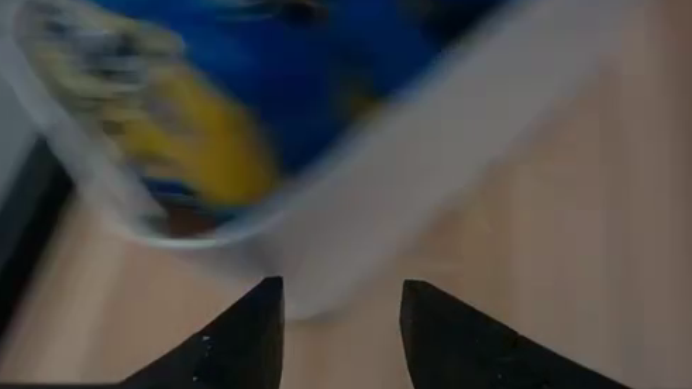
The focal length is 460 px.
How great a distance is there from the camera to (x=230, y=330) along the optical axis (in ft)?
0.24

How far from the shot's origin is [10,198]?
7.67 inches

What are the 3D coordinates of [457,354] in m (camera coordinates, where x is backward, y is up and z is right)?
(-0.076, -0.026, 0.018)

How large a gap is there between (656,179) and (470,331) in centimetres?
12.4

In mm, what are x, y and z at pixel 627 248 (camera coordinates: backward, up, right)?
(-152, -18, 90)

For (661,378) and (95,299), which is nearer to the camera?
(661,378)

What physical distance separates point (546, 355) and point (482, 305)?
8.3 centimetres

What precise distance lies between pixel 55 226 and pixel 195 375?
166 millimetres

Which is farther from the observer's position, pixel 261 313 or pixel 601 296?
pixel 601 296

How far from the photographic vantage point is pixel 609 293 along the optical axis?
0.14 m

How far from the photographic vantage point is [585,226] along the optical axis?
0.16 meters

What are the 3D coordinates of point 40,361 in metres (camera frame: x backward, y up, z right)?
(-0.157, -0.062, -0.114)

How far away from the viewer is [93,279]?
171 millimetres

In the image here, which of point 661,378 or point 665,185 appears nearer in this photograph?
point 661,378

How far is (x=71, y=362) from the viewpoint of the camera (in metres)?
0.15

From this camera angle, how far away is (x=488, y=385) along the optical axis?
0.07 metres

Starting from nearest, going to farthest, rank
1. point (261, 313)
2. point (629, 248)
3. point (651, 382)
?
1. point (261, 313)
2. point (651, 382)
3. point (629, 248)

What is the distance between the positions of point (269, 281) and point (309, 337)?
0.06 m

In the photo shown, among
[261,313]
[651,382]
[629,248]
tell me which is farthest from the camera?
[629,248]

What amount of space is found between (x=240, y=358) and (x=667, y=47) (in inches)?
8.08

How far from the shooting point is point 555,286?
5.88 inches

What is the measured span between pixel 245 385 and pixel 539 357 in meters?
0.04

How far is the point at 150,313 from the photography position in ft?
0.53
